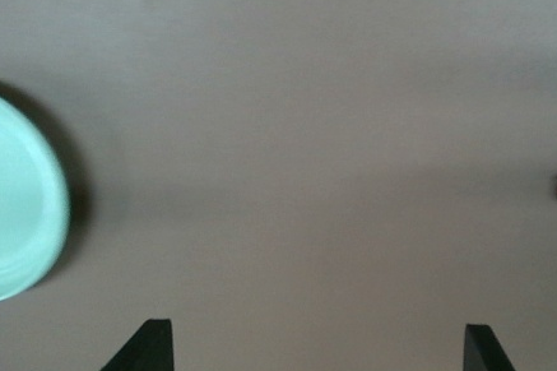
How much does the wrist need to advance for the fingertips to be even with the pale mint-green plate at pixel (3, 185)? About 25.5 centimetres.
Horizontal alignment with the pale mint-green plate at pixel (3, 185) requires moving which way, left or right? Left.
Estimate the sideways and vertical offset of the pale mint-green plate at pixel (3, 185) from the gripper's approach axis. Left: 28.6 centimetres and up: 2.2 centimetres.
